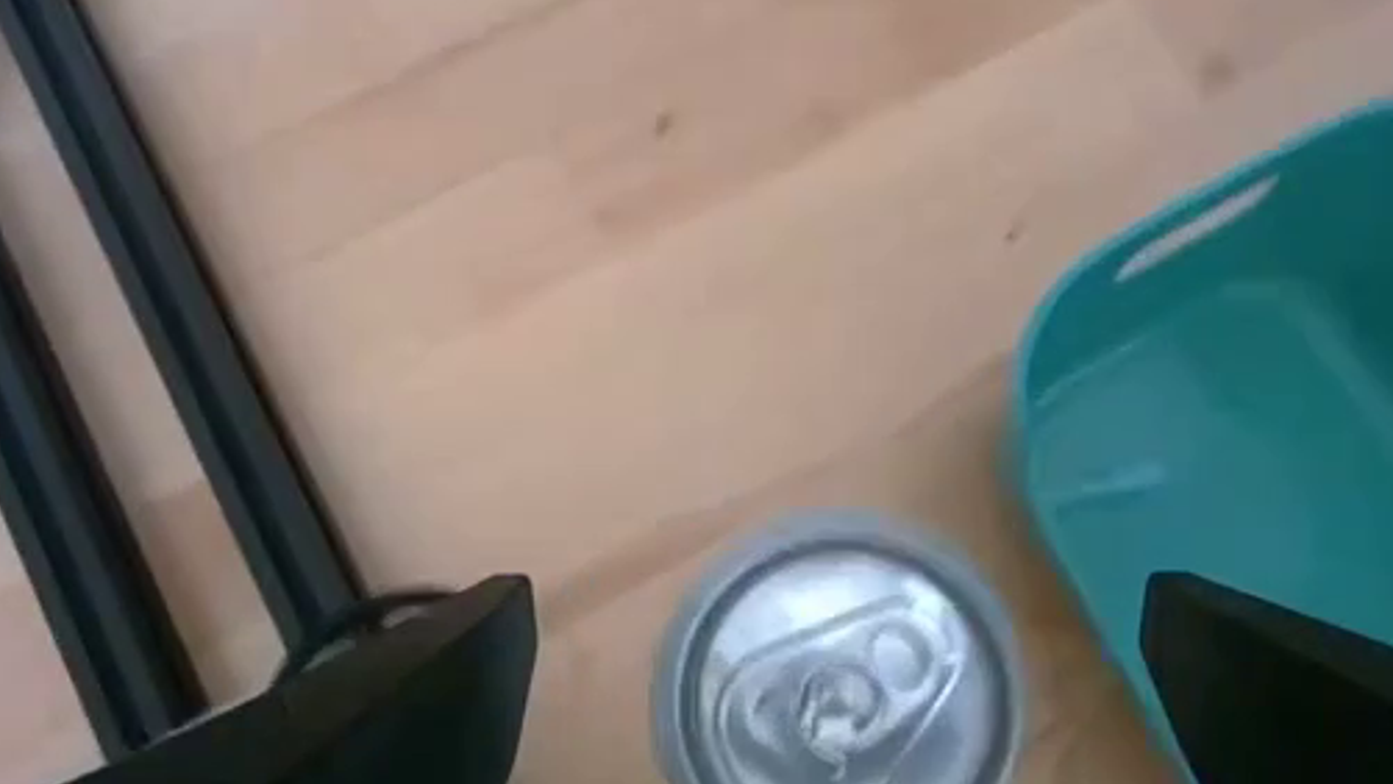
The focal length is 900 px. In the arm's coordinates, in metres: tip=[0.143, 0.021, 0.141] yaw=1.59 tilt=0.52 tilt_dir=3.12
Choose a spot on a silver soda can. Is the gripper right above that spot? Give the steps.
Silver soda can: at (835, 701)
Spot straight below the gripper: (813, 615)
Gap right in the image ≈ 0.003 m
Gap up in the image ≈ -0.013 m
Image right, in the arm's axes = (cos(yaw), sin(yaw)) = (cos(1.59), sin(1.59)) = (-0.019, 1.000)
Image up, in the arm's axes = (-sin(yaw), cos(yaw)) = (-1.000, -0.019)
Move = gap right * image right + gap up * image up = 0.003 * (-0.019, 1.000) + (-0.013) * (-1.000, -0.019) = (0.013, 0.003) m
Goal = tip + move = (0.143, 0.021) + (0.013, 0.003) = (0.156, 0.024) m
Distance to move = sqrt(0.013^2 + 0.003^2) = 0.013 m
Lined up (within 0.02 m)? 0.013 < 0.02, so yes
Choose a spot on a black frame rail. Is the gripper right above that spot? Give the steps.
Black frame rail: at (229, 429)
Spot straight below the gripper: (813, 615)
Gap right in the image ≈ -0.160 m
Gap up in the image ≈ 0.053 m
Image right, in the arm's axes = (cos(yaw), sin(yaw)) = (cos(1.59), sin(1.59)) = (-0.019, 1.000)
Image up, in the arm's axes = (-sin(yaw), cos(yaw)) = (-1.000, -0.019)
Move = gap right * image right + gap up * image up = -0.160 * (-0.019, 1.000) + 0.053 * (-1.000, -0.019) = (-0.050, -0.161) m
Goal = tip + move = (0.143, 0.021) + (-0.050, -0.161) = (0.093, -0.140) m
Distance to move = sqrt((-0.050)^2 + (-0.161)^2) = 0.169 m
Lined up (within 0.02 m)? 0.169 >= 0.02, so no
